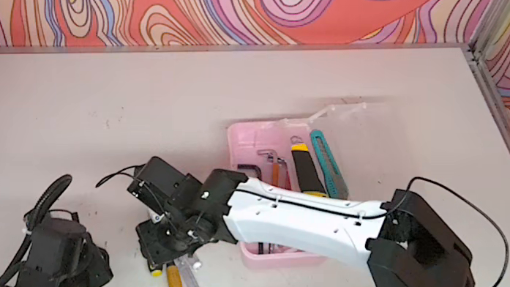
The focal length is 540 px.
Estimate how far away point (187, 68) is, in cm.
127.6
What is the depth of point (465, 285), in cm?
53.3
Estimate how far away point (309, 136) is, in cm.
98.2
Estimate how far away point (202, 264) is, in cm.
90.3
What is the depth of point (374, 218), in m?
0.528
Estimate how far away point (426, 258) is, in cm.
53.9
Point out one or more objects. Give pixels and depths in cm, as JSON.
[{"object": "pink plastic tool box", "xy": [271, 151], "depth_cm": 103.0}]
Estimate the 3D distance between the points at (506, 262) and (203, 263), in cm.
49.0
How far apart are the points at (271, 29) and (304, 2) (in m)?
0.098
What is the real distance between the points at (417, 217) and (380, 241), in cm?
4.8
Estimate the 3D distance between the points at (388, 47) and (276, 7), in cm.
30.0
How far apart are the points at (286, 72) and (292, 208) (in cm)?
72.5
